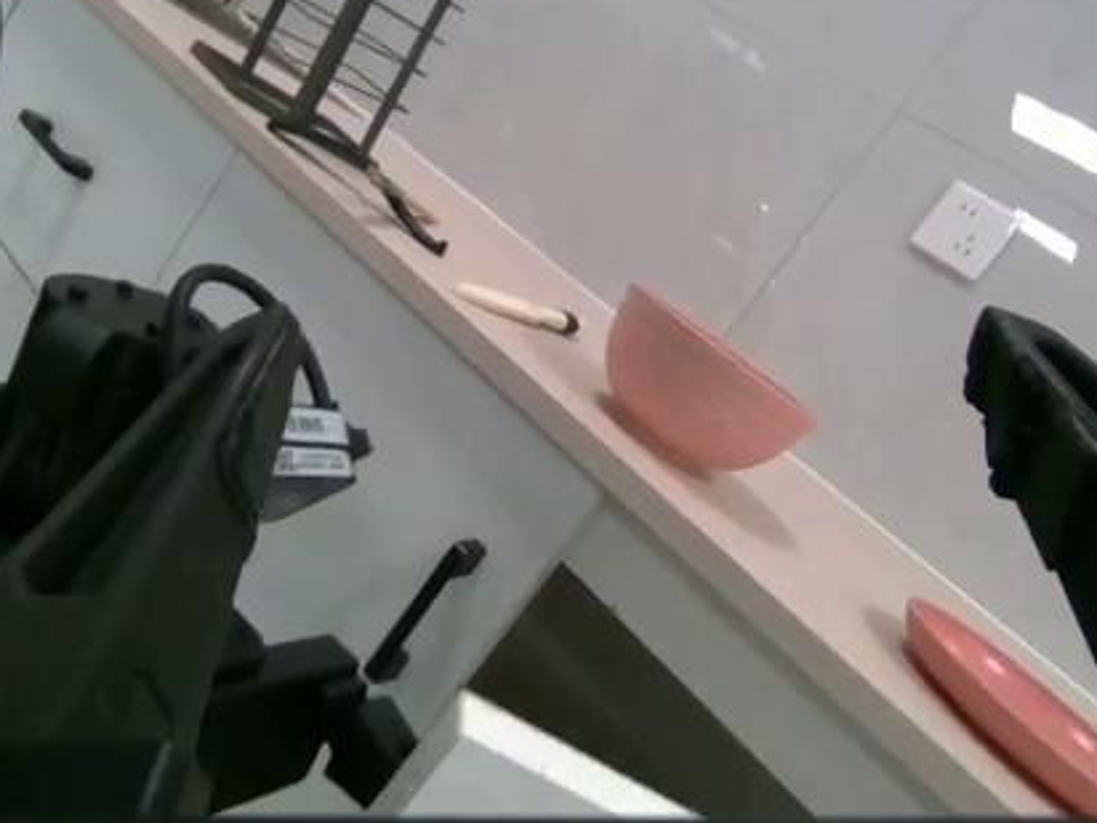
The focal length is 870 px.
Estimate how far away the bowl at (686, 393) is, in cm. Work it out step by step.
Physical size ≈ 11.9 cm
Endpoints: (610, 336), (771, 457)
Size in the image = √((771 − 610)² + (457 − 336)²) = 201 px
Distance = focal length × physical size / size in the image = 870 × 11.9 / 201 = 51.5 cm
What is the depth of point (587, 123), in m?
1.188
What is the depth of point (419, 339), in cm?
52.5
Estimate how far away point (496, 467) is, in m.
0.489
